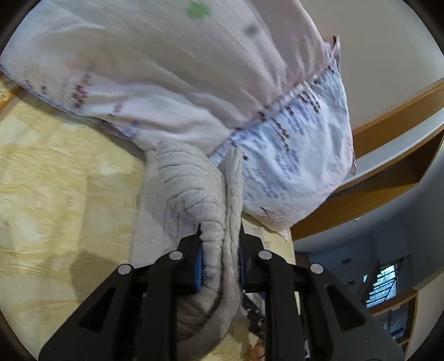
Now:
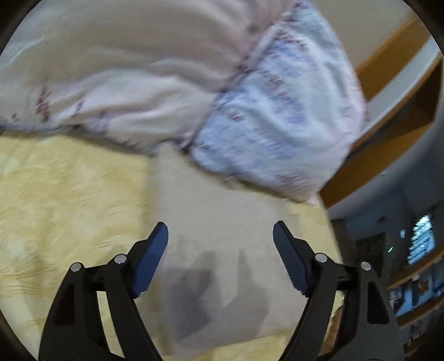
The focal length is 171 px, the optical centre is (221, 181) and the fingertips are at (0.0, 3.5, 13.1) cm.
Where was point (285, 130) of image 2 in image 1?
[279, 174]
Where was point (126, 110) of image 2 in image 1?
[158, 127]
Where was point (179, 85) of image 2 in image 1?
[209, 118]
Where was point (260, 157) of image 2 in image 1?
[253, 191]
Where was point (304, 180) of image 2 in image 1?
[281, 215]
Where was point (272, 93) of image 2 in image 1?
[280, 143]
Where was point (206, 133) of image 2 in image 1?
[215, 161]
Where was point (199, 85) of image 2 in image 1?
[221, 122]
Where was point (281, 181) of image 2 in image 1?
[263, 213]
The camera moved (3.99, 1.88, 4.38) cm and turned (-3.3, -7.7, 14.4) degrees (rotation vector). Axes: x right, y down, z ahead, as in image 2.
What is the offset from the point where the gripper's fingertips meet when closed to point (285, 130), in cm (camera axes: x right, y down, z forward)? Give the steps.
Same point in image 1: (279, 174)
Lens distortion: too large to triangulate
Depth by eye ~ 24.3 cm
Right of the camera ~ 9.8 cm
Down from the camera ~ -7.9 cm
From the fingertips = (right, down, depth) - fingertips = (9.8, -7.9, 24.3) - (0.0, 3.5, 13.1) = (9.8, -11.4, 11.2) cm
Between the fingers? no
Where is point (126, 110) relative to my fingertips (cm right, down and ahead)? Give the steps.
Same point in image 1: (158, 127)
Lens distortion: too large to triangulate
Depth by eye ~ 15.9 cm
Right of the camera ~ -10.7 cm
Down from the camera ~ -8.0 cm
From the fingertips = (right, down, depth) - fingertips = (-10.7, -8.0, 15.9) - (0.0, 3.5, 13.1) = (-10.7, -11.5, 2.8) cm
Between the fingers? no
